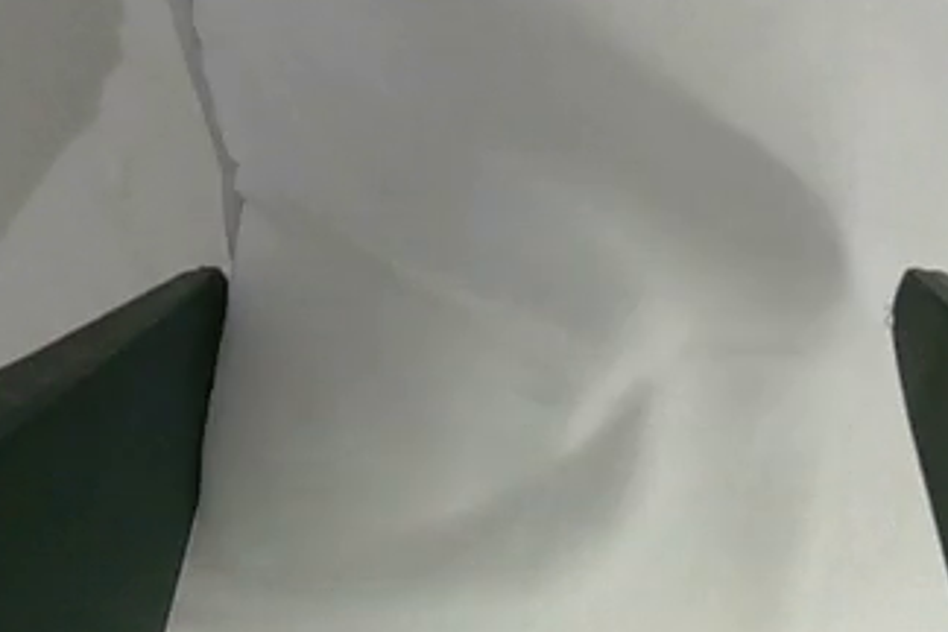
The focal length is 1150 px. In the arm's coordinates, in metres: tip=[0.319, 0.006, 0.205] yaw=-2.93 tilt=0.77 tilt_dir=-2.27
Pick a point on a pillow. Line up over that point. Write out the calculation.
Pillow: at (507, 27)
Spot straight below the gripper: (522, 266)
Error right in the image ≈ 0.011 m
Error up in the image ≈ 0.027 m
Image right, in the arm's axes = (cos(yaw), sin(yaw)) = (cos(-2.93), sin(-2.93)) = (-0.978, -0.210)
Image up, in the arm's axes = (-sin(yaw), cos(yaw)) = (0.210, -0.978)
Move = error right * image right + error up * image up = 0.011 * (-0.978, -0.210) + 0.027 * (0.210, -0.978) = (-0.005, -0.029) m
Target = tip + move = (0.319, 0.006) + (-0.005, -0.029) = (0.314, -0.023) m
Distance to move = sqrt((-0.005)^2 + (-0.029)^2) = 0.029 m
Lined up already (within 0.02 m)? 0.029 >= 0.02, so no
